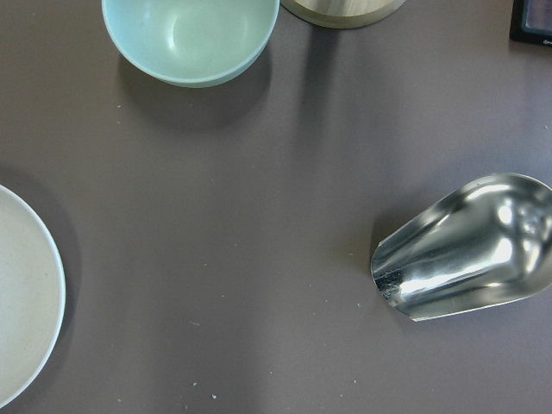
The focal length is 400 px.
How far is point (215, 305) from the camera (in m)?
0.341
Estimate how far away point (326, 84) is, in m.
0.352
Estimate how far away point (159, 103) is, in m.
0.353
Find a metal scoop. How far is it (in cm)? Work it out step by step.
Position in the image: (466, 251)
Edges: (453, 191), (477, 309)
Span in the image = √((477 - 453)² + (309 - 191)²) = 120 px
Actual span ≈ 9.5 cm
Depth = focal length × actual span / span in the image = 400 × 9.5 / 120 = 31.7 cm
